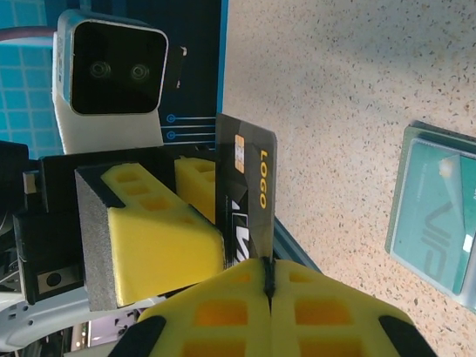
[request] Towing the teal card near column 439, row 218 and the dark credit card near column 248, row 191 away from the lens together, is the teal card near column 439, row 218 the trailing one?
[reply] no
[request] Copying the photo's arrangement of the teal card near column 439, row 218 and the dark credit card near column 248, row 191 onto a shelf, which side would the dark credit card near column 248, row 191 occupy, right or left?
[reply] left
[request] To slide the teal card near column 439, row 218 away from the dark credit card near column 248, row 191, which way should I push it, left or right, from the camera's view?
[reply] right
[request] Rebuilding this photo as paper cutout layers, should the teal card near column 439, row 218 be placed in front of the dark credit card near column 248, row 191?
[reply] no
